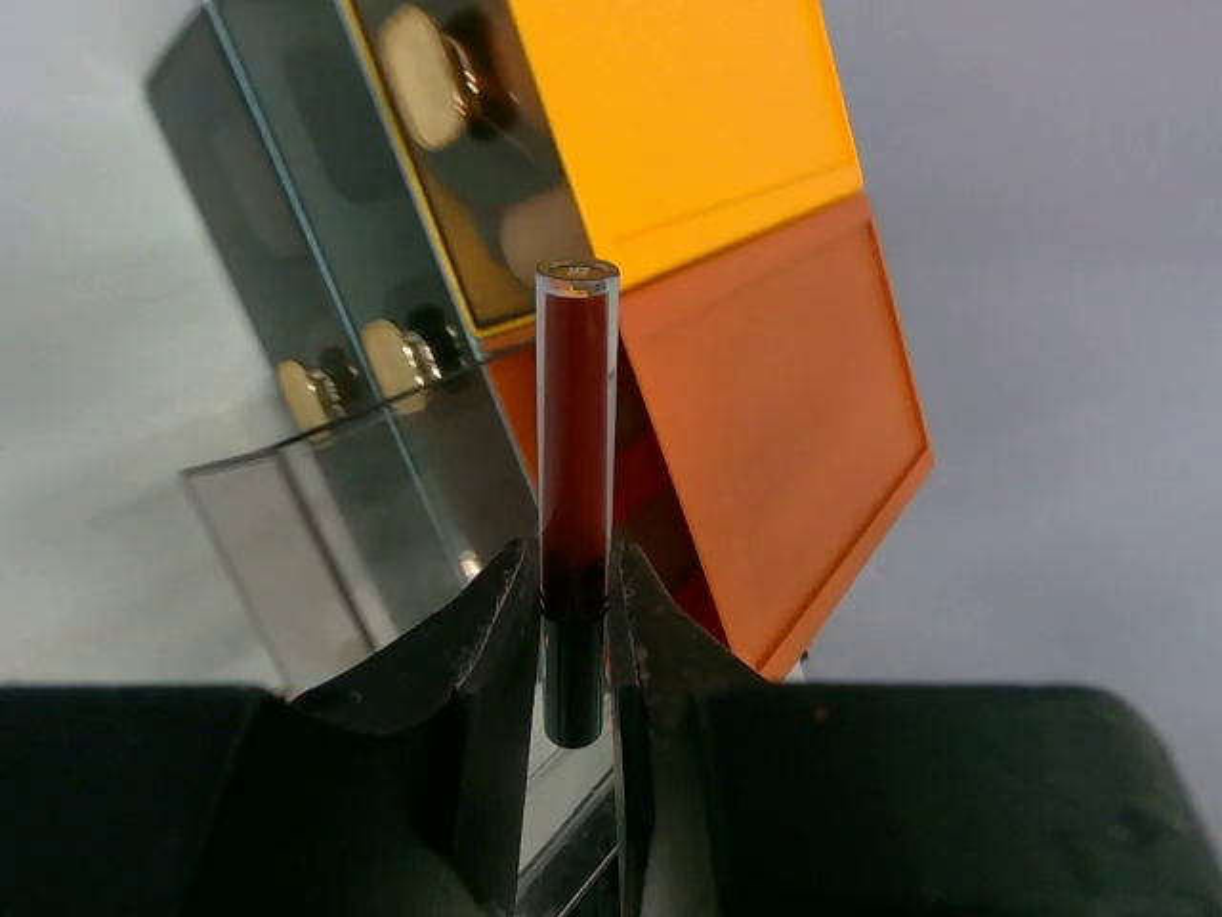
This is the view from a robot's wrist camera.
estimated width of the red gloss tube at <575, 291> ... 1.2 cm.
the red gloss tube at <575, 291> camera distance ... 10.5 cm.
